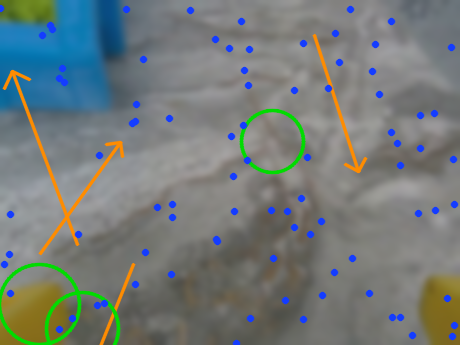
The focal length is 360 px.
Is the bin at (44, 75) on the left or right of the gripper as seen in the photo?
Left, as far as I can tell.
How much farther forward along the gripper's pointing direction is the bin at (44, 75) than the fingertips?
Something like 6.7 centimeters.
